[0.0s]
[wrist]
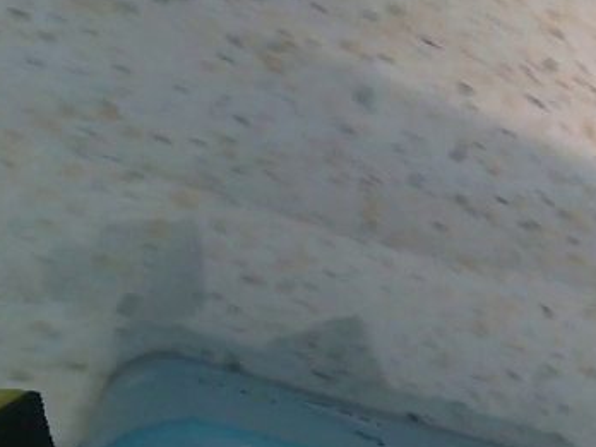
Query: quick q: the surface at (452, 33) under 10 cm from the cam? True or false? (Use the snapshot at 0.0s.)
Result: False
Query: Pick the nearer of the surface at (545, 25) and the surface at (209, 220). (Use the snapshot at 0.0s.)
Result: The surface at (209, 220)
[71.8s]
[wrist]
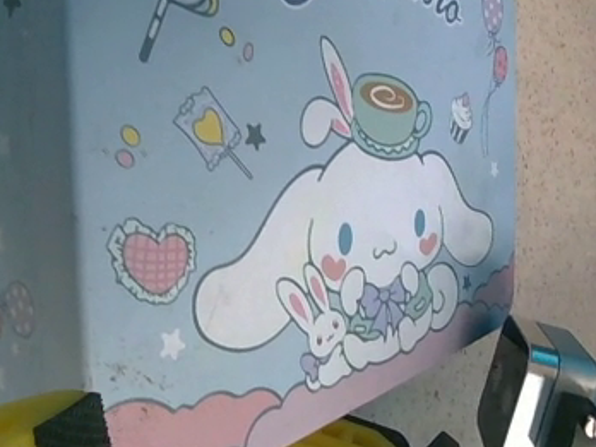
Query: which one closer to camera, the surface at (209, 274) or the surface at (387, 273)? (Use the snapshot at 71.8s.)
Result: The surface at (209, 274)
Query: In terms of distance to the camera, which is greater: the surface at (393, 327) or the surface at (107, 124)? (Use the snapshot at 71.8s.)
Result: The surface at (393, 327)
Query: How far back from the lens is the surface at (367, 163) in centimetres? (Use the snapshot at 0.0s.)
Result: About 15.7 cm
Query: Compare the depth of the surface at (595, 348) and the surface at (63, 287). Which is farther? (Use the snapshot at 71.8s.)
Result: The surface at (595, 348)
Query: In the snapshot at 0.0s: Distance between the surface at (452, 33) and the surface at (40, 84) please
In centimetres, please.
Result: About 9.7 cm
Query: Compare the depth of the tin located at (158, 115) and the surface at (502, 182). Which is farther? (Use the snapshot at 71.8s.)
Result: The surface at (502, 182)
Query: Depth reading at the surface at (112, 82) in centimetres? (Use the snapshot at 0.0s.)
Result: About 14.5 cm
